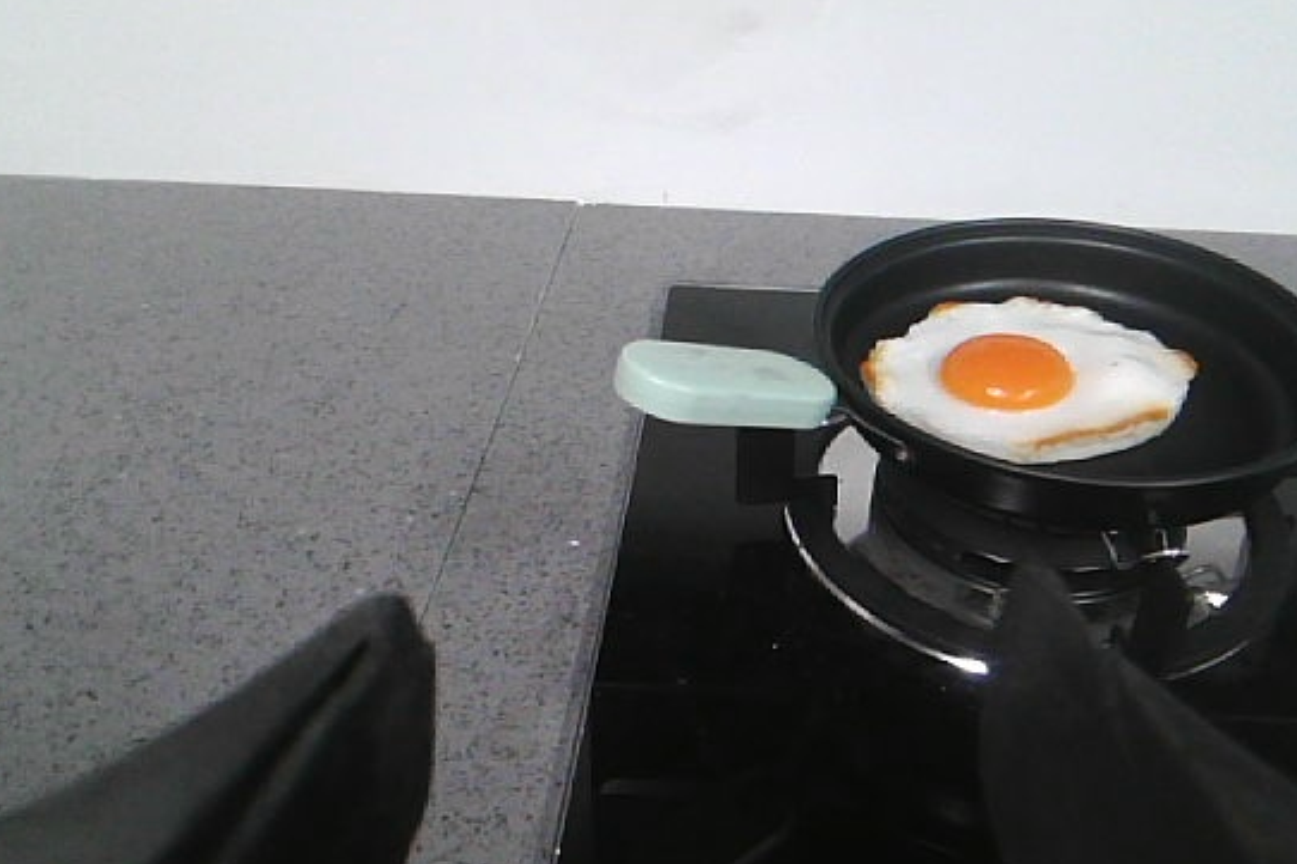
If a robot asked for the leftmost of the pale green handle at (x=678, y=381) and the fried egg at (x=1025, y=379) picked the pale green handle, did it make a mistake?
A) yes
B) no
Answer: B) no
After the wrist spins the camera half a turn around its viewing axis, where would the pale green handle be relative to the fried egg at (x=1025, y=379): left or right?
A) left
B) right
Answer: B) right
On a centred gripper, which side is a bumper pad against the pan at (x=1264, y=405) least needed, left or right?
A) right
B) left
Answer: B) left
